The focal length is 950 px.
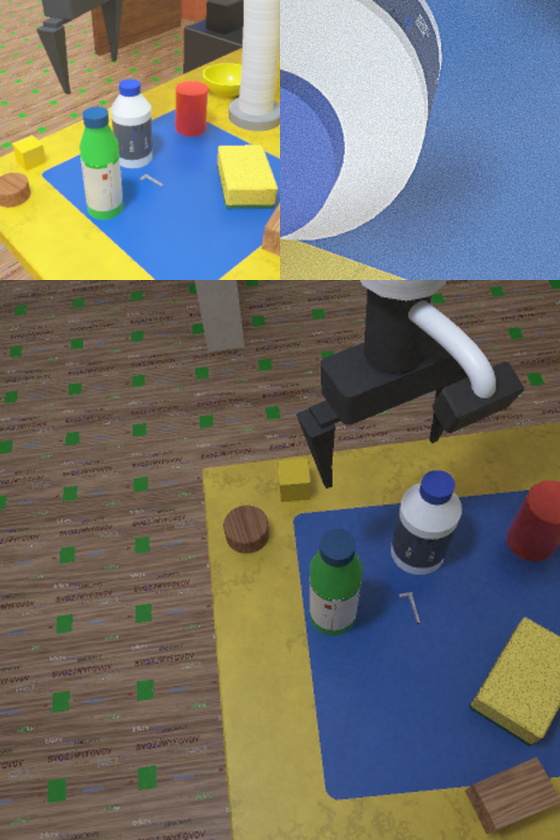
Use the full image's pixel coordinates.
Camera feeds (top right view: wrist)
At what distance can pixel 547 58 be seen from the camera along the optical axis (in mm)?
291

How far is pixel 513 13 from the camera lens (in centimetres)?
28.8

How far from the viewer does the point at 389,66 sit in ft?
0.66

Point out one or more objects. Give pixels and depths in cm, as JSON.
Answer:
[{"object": "bottle", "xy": [302, 100], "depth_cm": 17.0}]

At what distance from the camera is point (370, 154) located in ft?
0.64

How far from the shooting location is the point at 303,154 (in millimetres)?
172

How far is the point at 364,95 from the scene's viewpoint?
193 millimetres

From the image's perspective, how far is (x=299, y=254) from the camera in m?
0.31
